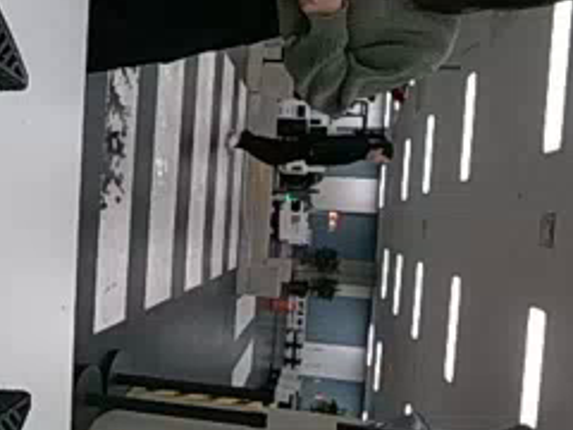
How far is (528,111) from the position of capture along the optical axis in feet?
15.328

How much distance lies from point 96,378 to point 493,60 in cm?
519.1

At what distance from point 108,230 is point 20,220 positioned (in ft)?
6.945

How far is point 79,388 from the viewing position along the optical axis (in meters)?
2.247

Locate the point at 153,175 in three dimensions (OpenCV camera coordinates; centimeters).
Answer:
(-84.0, -24.9, 321.3)

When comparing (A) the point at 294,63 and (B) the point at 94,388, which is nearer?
(A) the point at 294,63

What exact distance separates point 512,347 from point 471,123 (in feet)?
9.520

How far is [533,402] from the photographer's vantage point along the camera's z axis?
3.929 meters

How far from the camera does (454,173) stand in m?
7.186

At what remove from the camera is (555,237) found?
3.936 meters

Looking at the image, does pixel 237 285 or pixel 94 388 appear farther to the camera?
pixel 237 285

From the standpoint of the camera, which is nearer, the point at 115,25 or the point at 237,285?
the point at 115,25

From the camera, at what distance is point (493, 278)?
203.67 inches

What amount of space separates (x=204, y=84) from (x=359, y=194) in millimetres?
5578

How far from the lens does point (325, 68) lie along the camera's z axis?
118.9 centimetres

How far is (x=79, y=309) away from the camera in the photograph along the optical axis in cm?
229.1

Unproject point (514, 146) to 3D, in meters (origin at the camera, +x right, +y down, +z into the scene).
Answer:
(2.007, -0.601, 4.932)

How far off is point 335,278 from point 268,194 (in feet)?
8.563

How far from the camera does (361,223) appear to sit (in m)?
9.501

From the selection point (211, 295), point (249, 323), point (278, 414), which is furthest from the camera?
point (249, 323)

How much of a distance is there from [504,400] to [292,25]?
4.300 meters

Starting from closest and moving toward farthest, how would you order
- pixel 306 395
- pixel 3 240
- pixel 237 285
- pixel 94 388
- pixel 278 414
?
pixel 3 240 < pixel 94 388 < pixel 278 414 < pixel 237 285 < pixel 306 395

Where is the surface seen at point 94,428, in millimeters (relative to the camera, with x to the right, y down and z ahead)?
(-933, 1041, 2381)
